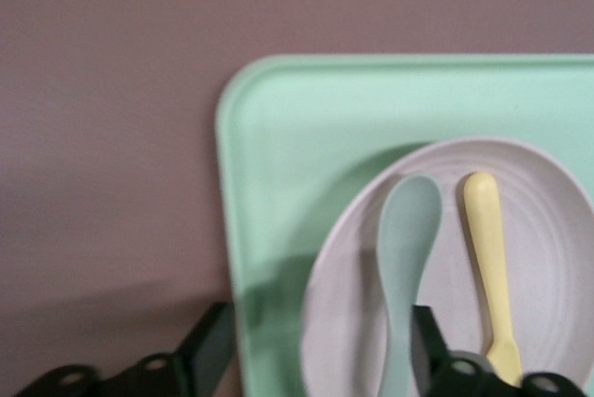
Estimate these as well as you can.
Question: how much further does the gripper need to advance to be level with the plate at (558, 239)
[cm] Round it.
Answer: 9 cm from the fingertips.

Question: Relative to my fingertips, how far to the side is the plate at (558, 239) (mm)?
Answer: I'd say 140 mm to the right.

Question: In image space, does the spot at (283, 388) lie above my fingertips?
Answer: No.

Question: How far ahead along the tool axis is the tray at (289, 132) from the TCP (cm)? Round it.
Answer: Around 5 cm forward.

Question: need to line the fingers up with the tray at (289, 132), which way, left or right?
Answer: I'd say left.

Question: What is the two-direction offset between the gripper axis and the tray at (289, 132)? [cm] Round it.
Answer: Move 2 cm to the left and 8 cm up.

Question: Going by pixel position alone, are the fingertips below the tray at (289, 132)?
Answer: Yes.

